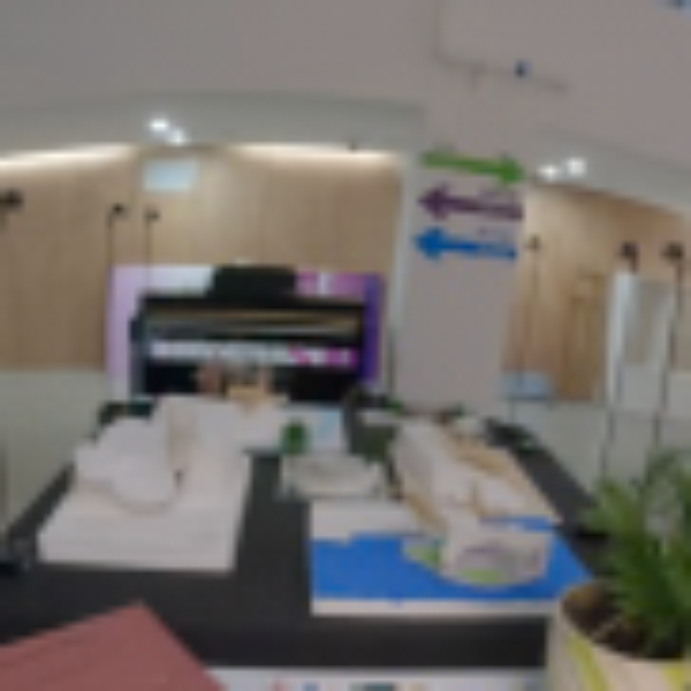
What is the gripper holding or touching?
Nothing that can be seen
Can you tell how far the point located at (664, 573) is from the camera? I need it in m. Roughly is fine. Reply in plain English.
From where the picture was taken, the point located at (664, 573) is about 0.6 metres away.
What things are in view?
White models, a dark table, a leafy plant, coloured arrows and a screen
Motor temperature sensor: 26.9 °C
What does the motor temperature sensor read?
The motor temperature sensor reads 26.9 °C.
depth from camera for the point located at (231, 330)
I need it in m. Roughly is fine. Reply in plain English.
The point located at (231, 330) lies at roughly 3.9 metres from the camera.
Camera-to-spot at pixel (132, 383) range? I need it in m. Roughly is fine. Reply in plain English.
In this image, the depth of the spot at pixel (132, 383) is roughly 3.9 metres.
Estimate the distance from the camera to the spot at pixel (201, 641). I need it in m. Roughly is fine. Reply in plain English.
As far as I can tell, the spot at pixel (201, 641) is 0.8 metres from the camera.
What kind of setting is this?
An indoor exhibition or display space
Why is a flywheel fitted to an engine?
A flywheel stores rotational energy to keep the engine turning smoothly.
